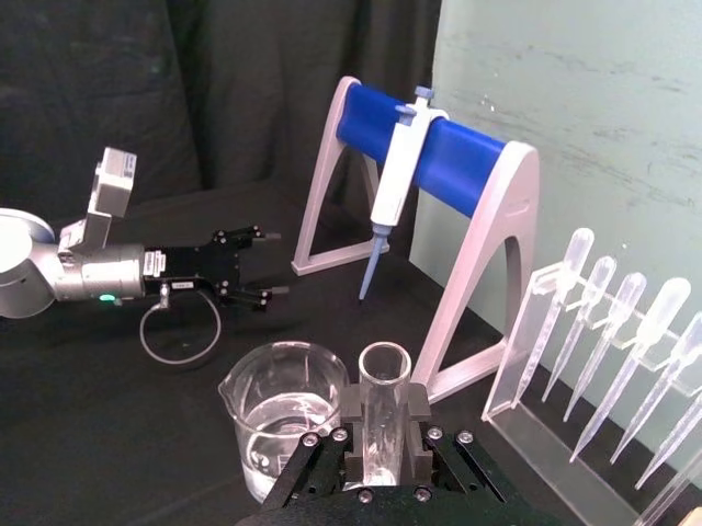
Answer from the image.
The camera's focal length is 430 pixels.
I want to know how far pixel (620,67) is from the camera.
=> In camera coordinates, pixel (620,67) has a depth of 61.9cm.
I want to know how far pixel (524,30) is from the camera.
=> In camera coordinates, pixel (524,30) has a depth of 72.6cm.
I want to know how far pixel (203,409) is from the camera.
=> In camera coordinates, pixel (203,409) has a depth of 44.6cm.
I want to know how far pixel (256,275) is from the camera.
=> In camera coordinates, pixel (256,275) has a depth of 64.5cm.
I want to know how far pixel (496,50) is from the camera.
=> In camera coordinates, pixel (496,50) has a depth of 78.0cm.
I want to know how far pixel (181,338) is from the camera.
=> In camera coordinates, pixel (181,338) has a depth of 52.5cm.
